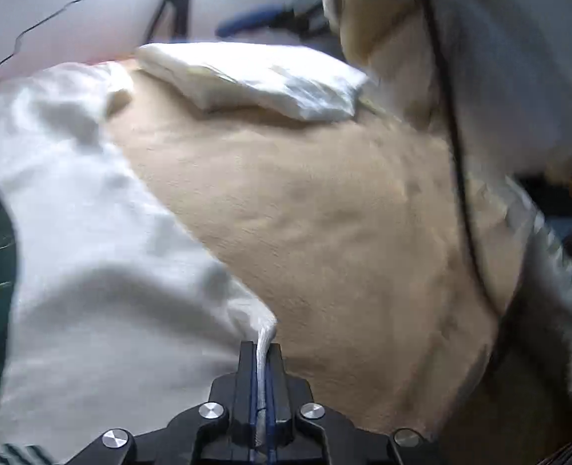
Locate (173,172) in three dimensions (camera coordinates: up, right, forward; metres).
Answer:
(0.044, -0.079, 0.205)

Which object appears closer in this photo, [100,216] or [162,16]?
[100,216]

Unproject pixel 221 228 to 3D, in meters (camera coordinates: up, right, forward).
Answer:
(0.003, -0.038, 0.179)

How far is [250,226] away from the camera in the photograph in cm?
18.6

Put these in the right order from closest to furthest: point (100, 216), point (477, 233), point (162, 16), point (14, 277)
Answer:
point (14, 277), point (100, 216), point (477, 233), point (162, 16)

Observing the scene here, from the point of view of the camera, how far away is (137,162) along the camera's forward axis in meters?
0.20

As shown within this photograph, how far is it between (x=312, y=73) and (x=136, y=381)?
36.6 centimetres

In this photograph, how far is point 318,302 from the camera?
161 mm

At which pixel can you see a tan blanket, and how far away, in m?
[325, 224], 0.206 m

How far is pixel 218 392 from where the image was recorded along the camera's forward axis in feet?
0.27

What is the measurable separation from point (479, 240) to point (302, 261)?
0.20m

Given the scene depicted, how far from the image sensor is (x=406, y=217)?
24.1 centimetres

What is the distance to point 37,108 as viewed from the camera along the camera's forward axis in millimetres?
219

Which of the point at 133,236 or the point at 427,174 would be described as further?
the point at 427,174

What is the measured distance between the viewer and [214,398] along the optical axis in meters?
0.08

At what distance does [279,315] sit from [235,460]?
94 mm

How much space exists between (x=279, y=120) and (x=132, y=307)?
23.8 centimetres

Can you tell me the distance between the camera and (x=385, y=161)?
0.30 meters
